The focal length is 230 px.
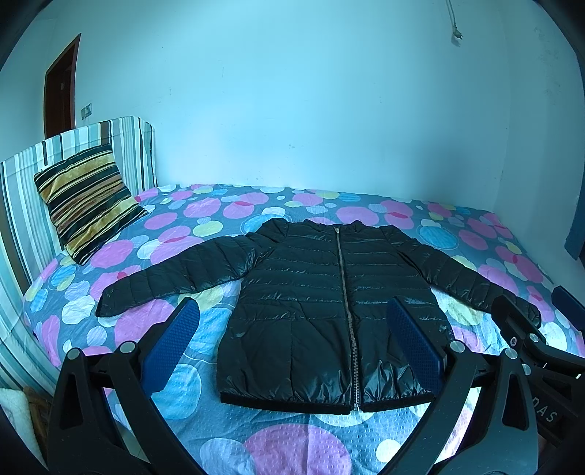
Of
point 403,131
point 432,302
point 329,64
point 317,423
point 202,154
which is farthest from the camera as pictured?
point 202,154

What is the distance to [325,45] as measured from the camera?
0.680 meters

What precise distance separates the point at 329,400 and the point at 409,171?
947mm

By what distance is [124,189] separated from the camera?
75.0 cm

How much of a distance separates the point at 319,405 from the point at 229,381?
0.122 meters

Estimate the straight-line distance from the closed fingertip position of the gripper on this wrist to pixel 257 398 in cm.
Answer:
20.4

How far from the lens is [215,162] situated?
3.306 ft

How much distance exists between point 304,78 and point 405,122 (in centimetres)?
46.3

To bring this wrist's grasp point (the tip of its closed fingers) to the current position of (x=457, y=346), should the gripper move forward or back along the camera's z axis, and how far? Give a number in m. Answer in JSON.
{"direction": "back", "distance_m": 0.070}

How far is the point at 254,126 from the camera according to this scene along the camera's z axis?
90.1cm

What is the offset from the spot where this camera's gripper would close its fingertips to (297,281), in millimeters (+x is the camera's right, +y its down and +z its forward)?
(7, 57, 325)

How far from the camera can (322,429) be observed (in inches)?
8.12

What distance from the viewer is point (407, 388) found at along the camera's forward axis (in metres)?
0.228

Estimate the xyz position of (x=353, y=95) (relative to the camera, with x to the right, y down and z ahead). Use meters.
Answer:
(0.246, -0.579, 0.775)

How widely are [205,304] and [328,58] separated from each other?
972 millimetres

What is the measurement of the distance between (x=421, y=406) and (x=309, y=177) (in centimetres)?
92.2

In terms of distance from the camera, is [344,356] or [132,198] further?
[132,198]

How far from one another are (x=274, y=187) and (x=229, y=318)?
0.726 m

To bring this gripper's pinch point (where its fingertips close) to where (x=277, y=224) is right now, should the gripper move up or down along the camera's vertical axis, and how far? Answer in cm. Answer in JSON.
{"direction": "up", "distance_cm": 7.0}

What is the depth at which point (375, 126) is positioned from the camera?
824 millimetres

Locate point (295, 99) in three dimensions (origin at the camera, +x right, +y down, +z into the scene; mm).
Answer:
(7, -569, 822)

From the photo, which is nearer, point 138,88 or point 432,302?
point 432,302

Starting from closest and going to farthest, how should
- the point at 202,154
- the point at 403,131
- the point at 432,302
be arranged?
the point at 432,302 → the point at 403,131 → the point at 202,154

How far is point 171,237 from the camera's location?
2.121 feet

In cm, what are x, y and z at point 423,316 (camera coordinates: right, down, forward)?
(24.3, 15.0, 35.3)

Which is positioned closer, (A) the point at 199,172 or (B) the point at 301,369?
(B) the point at 301,369

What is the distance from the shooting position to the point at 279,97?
0.825 metres
